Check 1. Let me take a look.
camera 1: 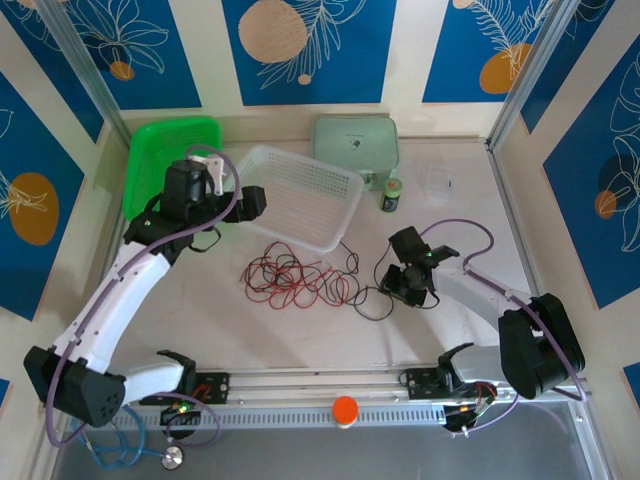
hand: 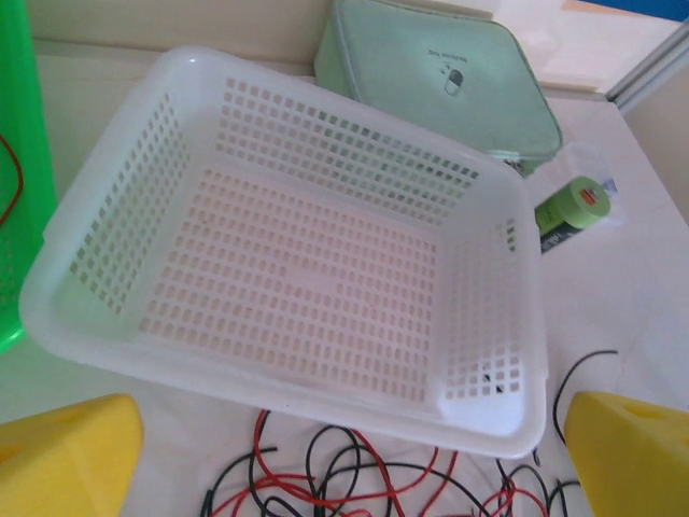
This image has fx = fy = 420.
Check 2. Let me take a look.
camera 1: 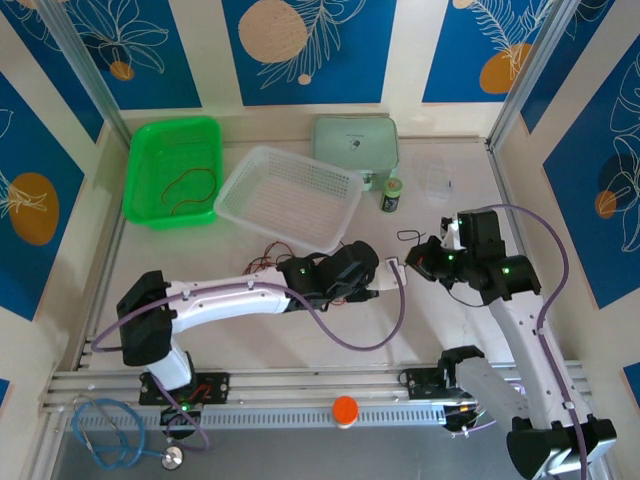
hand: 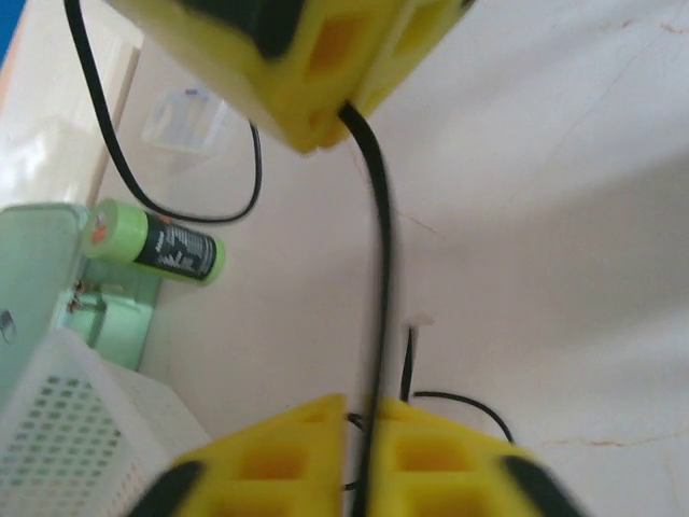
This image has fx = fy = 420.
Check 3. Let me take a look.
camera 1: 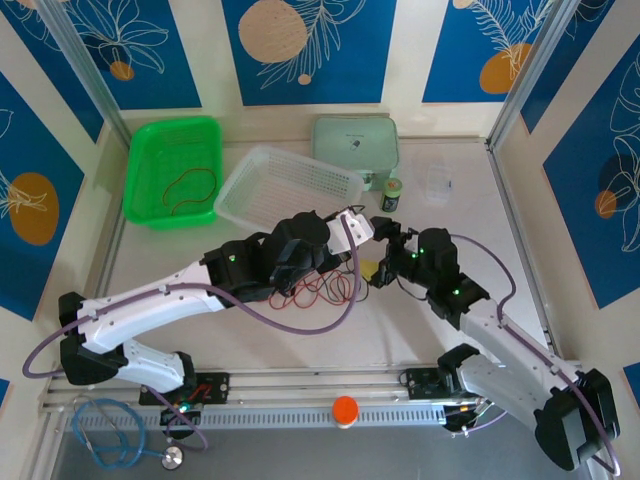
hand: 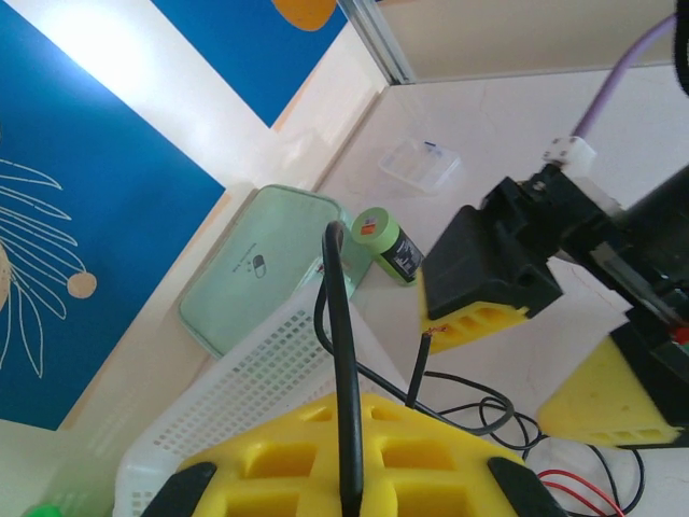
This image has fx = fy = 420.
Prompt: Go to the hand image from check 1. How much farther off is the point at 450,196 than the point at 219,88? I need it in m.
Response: Roughly 0.067 m.

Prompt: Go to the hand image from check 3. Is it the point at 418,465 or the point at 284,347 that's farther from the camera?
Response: The point at 284,347.

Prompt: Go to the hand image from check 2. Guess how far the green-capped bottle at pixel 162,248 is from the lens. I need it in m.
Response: Roughly 0.341 m.

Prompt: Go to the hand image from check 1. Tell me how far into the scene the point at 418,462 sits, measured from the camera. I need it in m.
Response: Roughly 0.363 m.

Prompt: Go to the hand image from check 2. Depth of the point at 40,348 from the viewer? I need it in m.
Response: Roughly 0.319 m.

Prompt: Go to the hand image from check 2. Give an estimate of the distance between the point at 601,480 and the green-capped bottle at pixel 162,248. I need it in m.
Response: Roughly 0.328 m.

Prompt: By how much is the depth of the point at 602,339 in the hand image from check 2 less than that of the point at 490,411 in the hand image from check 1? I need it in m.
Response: 0.102 m.

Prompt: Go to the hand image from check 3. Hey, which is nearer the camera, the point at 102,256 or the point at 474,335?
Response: The point at 474,335.

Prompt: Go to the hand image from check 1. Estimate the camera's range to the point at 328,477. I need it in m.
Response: Roughly 0.329 m.

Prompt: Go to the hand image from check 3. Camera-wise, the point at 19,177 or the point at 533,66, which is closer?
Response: The point at 19,177.

